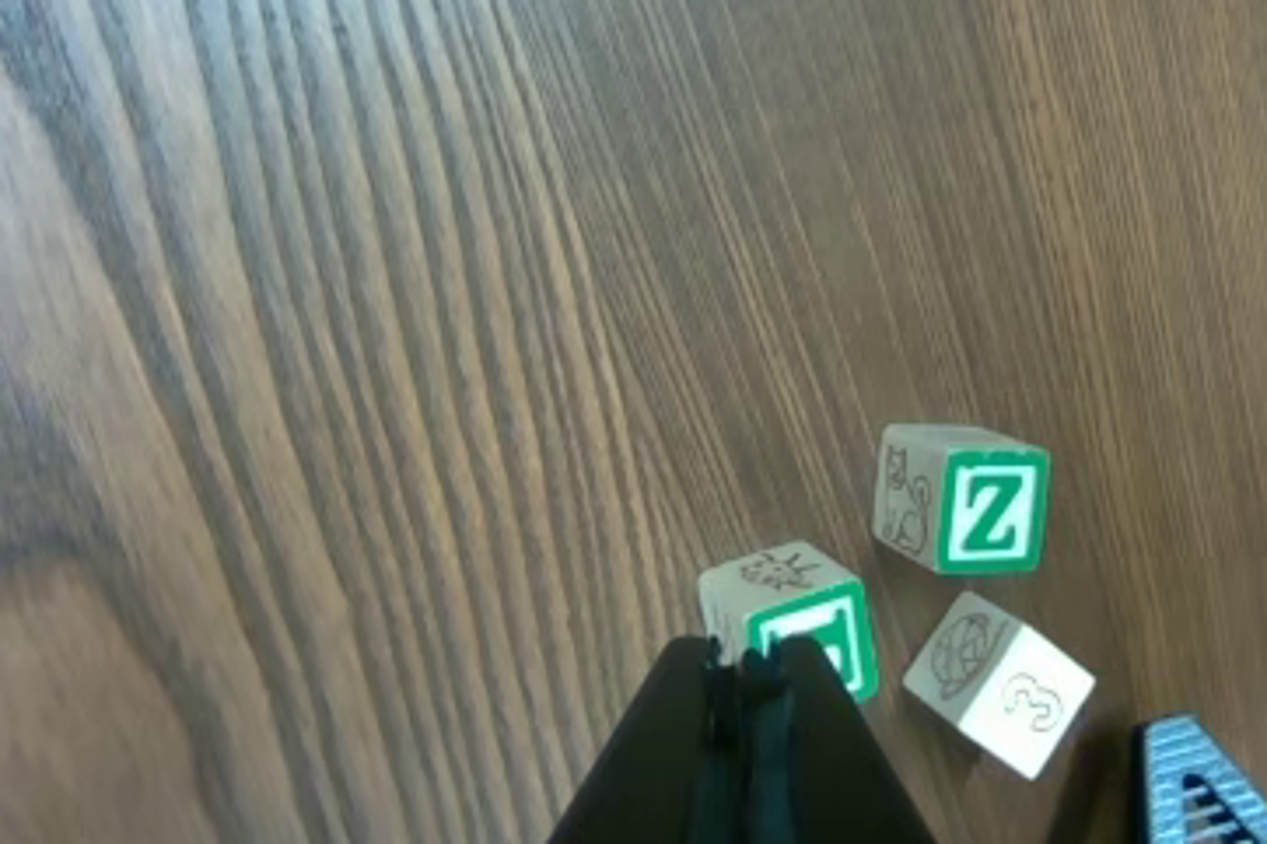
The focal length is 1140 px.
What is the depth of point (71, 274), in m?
0.219
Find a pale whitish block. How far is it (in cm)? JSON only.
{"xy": [1006, 688], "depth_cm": 27.5}
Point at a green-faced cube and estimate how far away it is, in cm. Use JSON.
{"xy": [778, 593], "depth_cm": 25.6}
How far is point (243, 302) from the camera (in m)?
0.231
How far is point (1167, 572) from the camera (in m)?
0.331
